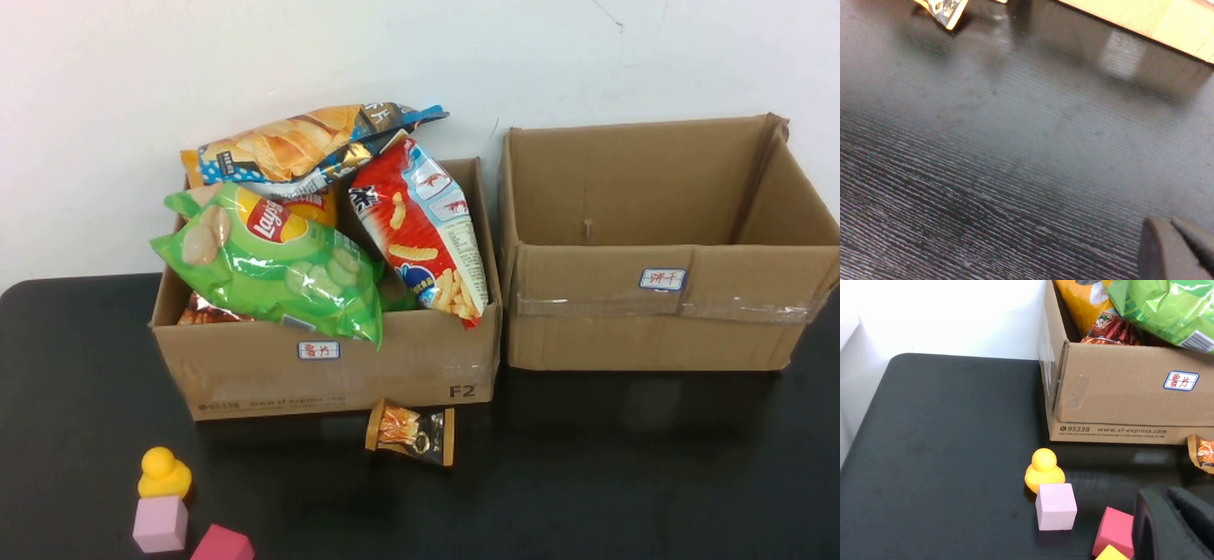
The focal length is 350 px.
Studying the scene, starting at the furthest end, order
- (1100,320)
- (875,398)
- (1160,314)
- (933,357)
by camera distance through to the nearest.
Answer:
(933,357)
(875,398)
(1100,320)
(1160,314)

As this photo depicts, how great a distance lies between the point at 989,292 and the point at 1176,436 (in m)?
0.362

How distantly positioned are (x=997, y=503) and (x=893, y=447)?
0.515 ft

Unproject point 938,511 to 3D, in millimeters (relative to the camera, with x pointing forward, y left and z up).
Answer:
(384, 94, -94)

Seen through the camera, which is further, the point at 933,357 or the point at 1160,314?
the point at 933,357

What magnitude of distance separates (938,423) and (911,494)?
125 mm

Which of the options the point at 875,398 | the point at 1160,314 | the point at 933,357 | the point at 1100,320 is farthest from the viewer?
the point at 933,357

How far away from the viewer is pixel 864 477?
16.11 inches

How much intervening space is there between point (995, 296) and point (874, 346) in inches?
9.07

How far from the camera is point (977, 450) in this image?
459 mm

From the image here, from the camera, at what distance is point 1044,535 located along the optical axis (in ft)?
1.226

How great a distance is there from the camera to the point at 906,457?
17.29 inches

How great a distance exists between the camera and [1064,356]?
1.306 feet

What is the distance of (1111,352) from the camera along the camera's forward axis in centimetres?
39.4

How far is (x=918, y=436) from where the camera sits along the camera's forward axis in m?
0.470

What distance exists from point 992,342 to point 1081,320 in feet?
0.719

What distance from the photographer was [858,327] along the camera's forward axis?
1.956ft

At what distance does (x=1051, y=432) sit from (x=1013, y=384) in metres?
0.144

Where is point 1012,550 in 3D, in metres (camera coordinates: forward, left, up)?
(0.357, 0.013, -0.127)

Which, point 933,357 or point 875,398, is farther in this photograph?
point 933,357

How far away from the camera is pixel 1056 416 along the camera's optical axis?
456 millimetres

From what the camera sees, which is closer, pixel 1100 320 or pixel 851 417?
pixel 1100 320

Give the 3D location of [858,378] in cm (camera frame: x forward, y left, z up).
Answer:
(65.7, 30.7, 8.6)
